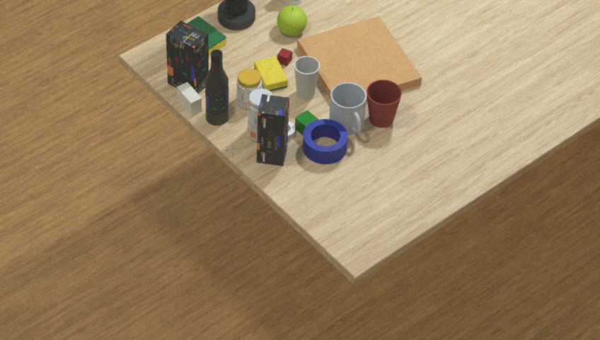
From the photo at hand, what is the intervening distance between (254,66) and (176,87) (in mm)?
218

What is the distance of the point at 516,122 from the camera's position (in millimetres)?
4291

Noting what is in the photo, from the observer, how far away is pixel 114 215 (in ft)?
16.474

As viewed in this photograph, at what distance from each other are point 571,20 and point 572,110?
0.350m

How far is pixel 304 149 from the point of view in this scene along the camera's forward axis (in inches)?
164.52

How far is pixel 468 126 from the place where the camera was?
4275 millimetres

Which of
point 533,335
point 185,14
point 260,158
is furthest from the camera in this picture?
point 185,14

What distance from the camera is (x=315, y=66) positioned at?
4282 mm

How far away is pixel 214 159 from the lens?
519.0 cm

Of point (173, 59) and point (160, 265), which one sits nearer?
point (173, 59)

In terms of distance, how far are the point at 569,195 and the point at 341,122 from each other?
1204 mm

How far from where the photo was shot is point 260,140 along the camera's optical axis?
410.2 centimetres

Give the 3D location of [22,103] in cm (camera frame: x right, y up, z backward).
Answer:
(-90.1, 21.5, -532.4)

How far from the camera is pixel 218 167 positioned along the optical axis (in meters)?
5.167

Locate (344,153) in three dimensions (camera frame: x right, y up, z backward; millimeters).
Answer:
(115, 43, -4186)

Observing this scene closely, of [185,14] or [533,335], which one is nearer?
[533,335]

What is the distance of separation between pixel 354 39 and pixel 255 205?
833 mm
